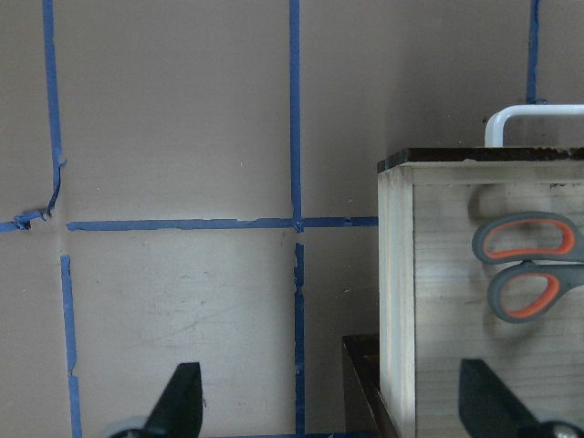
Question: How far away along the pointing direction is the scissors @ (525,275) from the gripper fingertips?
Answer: 16.8 cm

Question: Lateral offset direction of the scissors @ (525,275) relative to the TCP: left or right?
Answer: right

